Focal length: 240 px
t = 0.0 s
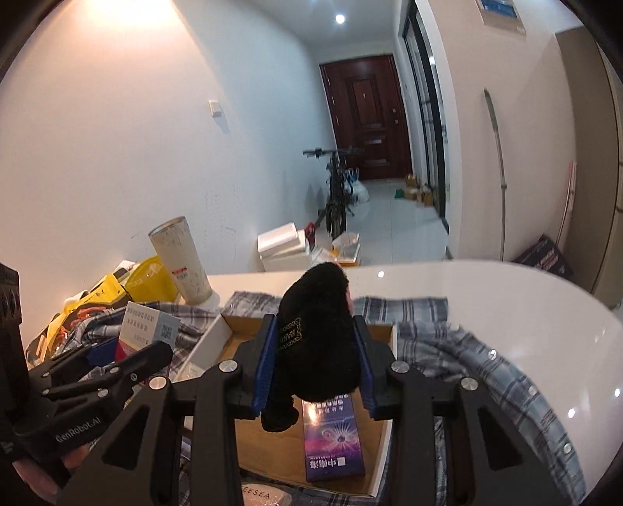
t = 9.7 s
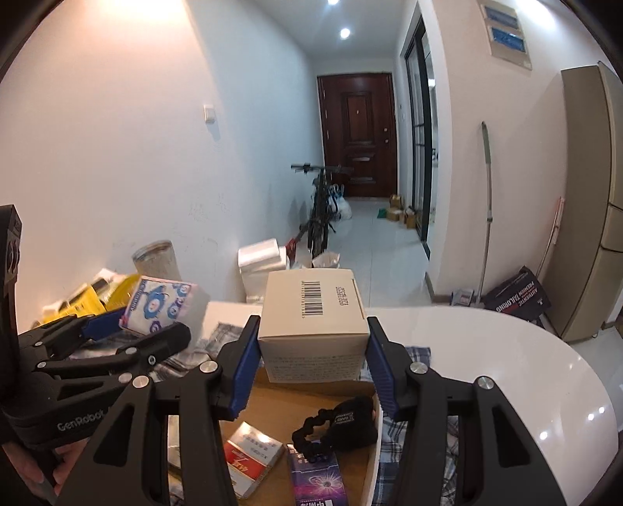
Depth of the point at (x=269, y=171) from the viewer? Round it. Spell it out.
One hundred eighty-one centimetres
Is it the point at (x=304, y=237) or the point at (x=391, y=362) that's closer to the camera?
The point at (x=391, y=362)
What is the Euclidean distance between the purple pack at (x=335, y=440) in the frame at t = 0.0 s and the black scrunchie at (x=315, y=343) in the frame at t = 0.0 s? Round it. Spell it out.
Fourteen centimetres
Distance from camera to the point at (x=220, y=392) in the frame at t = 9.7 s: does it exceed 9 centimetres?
No
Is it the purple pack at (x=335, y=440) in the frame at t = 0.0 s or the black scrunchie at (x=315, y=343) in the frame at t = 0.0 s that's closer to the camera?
The black scrunchie
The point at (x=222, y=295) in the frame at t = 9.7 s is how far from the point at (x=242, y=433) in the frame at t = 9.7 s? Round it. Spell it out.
One hundred sixteen centimetres
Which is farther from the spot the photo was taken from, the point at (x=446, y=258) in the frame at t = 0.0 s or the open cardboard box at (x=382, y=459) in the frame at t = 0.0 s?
The point at (x=446, y=258) in the frame at t = 0.0 s
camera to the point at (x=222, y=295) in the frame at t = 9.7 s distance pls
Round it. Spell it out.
One hundred twenty-nine centimetres
